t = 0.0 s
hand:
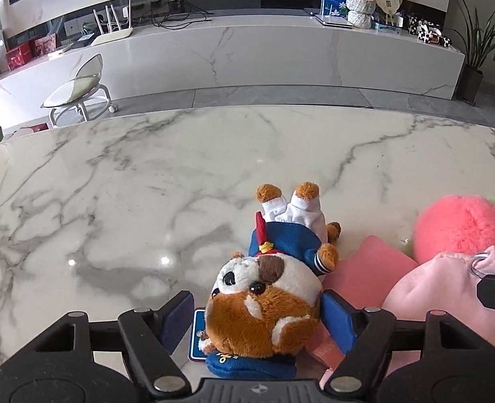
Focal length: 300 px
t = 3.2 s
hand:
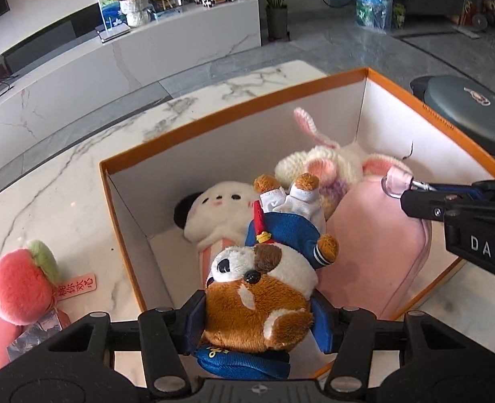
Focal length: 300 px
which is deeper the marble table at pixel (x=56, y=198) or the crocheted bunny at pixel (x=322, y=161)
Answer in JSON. {"estimate": "marble table"}
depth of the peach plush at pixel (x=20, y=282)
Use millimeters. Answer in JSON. {"estimate_mm": 223}
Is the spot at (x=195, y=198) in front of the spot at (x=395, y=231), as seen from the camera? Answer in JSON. {"estimate": false}
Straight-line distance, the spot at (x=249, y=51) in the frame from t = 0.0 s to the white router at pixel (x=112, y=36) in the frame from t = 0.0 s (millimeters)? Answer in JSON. {"estimate_mm": 658}
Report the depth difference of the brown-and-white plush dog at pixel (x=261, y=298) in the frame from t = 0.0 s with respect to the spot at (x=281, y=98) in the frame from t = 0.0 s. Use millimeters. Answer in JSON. {"estimate_mm": -1127}
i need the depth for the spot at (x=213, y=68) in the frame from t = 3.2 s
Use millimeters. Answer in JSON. {"estimate_mm": 1447}
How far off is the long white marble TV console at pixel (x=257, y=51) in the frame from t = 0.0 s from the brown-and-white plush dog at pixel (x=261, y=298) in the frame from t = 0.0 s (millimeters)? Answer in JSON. {"estimate_mm": 1310}
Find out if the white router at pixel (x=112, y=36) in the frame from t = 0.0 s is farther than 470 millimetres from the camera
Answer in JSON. {"estimate": true}
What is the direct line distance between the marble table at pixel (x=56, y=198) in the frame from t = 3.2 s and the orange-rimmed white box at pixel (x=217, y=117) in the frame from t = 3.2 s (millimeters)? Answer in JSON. {"estimate_mm": 289}
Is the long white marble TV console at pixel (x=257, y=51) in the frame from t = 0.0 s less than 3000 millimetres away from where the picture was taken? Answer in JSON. {"estimate": true}
